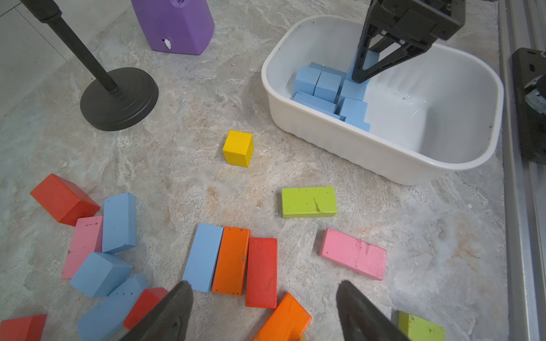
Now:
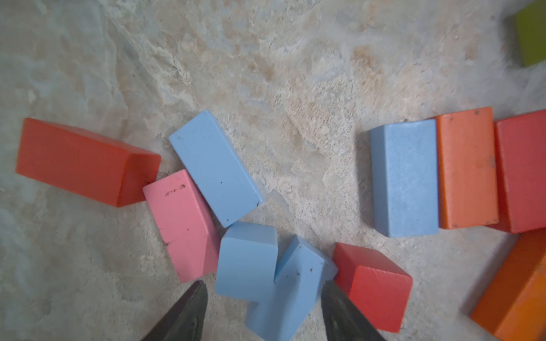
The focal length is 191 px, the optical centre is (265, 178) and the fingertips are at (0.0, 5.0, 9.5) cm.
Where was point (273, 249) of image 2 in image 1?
[110, 266]
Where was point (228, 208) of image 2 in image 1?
[109, 242]
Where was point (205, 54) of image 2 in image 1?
[146, 170]
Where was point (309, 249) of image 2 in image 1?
[137, 280]
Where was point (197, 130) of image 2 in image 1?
[117, 199]
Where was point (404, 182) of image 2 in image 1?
[198, 255]
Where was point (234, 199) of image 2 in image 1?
[115, 238]
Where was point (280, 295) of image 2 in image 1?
[106, 305]
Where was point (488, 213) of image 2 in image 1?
[235, 288]
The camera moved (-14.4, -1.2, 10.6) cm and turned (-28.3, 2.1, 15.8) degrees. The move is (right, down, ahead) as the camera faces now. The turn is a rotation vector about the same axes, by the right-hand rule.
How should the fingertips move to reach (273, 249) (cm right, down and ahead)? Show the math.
Same point in image 1: (110, 266)
Lens distortion: small
Without the rotation = (110, 266) rotated by (28.3, -2.1, -15.8) degrees = (135, 203)
Parallax in x = 135 − 273 = -138 px
Pixels from centre = 135 − 265 = -130 px
Depth = (focal length × move right − pixels from centre × move ahead) ÷ parallax = (191 × (-14.4) − (-130) × 10.6) ÷ (-138) = (-2750.4 − (-1378)) ÷ (-138) = -1372.4 ÷ (-138) = 9.9 cm
Right of the camera ≈ 0.4 cm
Down from the camera ≈ 3.4 cm
From the fingertips = (right, down, depth) − fingertips = (0.4, 3.4, 9.9) − (0.0, 5.0, 9.5) = (0.4, -1.6, 0.4) cm
Between the fingers? maybe
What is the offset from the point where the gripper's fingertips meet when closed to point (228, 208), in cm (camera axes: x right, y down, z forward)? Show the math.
Same point in image 1: (109, 242)
Lens distortion: small
Without the rotation = (109, 242) rotated by (28.3, -2.1, -15.8) degrees = (121, 185)
Parallax in x = 121 − 228 = -107 px
Pixels from centre = 121 − 265 = -144 px
Depth = (focal length × move right − pixels from centre × move ahead) ÷ parallax = (191 × (-14.4) − (-144) × 10.6) ÷ (-107) = (-2750.4 − (-1526.4)) ÷ (-107) = -1224 ÷ (-107) = 11.4 cm
Right of the camera = (x − centre x) × depth ÷ focal length = (228 − 265) × 11.4 ÷ 191 = -2.2 cm
Down from the camera = (y − centre y) × depth ÷ focal length = (208 − 178) × 11.4 ÷ 191 = 1.8 cm
From the fingertips = (right, down, depth) − fingertips = (-2.2, 1.8, 11.4) − (0.0, 5.0, 9.5) = (-2.2, -3.2, 1.9) cm
Between the fingers? no
